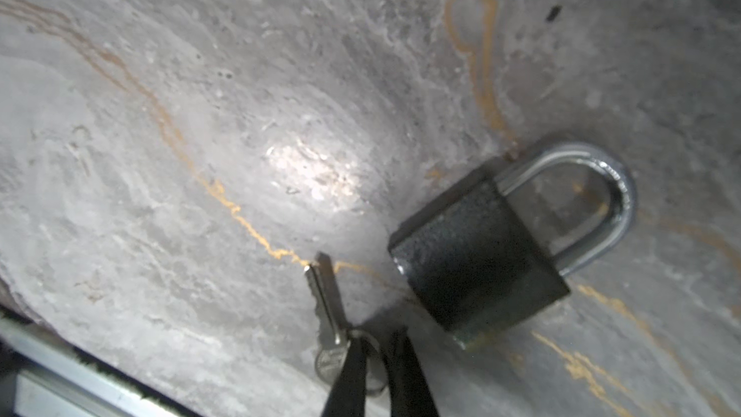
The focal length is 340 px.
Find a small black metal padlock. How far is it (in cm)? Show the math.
Location: (482, 275)
Edges: (421, 301), (621, 163)
Span in the image = sqrt((621 - 421)^2 + (301 - 163)^2) = 243 px
True span: about 5.3 cm
Distance = focal length * true span / span in the image = 340 * 5.3 / 243 = 7.4 cm
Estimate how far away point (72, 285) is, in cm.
11.4
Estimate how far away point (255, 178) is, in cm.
9.2
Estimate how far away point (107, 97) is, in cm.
9.4
